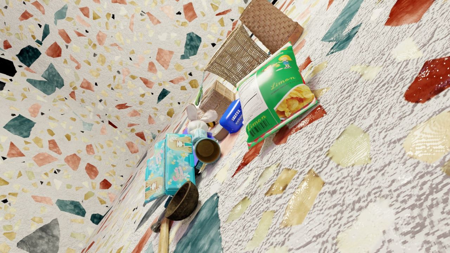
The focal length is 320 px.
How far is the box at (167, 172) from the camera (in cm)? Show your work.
Opposite edges: (169, 133), (170, 195)
Real size ≈ 20.4 cm
Size in the image = √((170 − 169)² + (195 − 133)²) = 62 px
Distance = focal length × real size / size in the image = 320 × 20.4 / 62 = 105.3 cm
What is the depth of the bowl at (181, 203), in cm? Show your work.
Opposite edges: (195, 185), (169, 219)
Real size ≈ 12.3 cm
Size in the image = √((195 − 169)² + (219 − 185)²) = 43 px
Distance = focal length × real size / size in the image = 320 × 12.3 / 43 = 91.5 cm
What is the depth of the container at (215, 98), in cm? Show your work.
Opposite edges: (224, 86), (204, 112)
Real size ≈ 14.6 cm
Size in the image = √((224 − 204)² + (112 − 86)²) = 33 px
Distance = focal length × real size / size in the image = 320 × 14.6 / 33 = 141.6 cm
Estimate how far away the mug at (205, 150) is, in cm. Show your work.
Opposite edges: (194, 151), (220, 151)
Real size ≈ 8.7 cm
Size in the image = 220 − 194 = 26 px
Distance = focal length × real size / size in the image = 320 × 8.7 / 26 = 107.1 cm
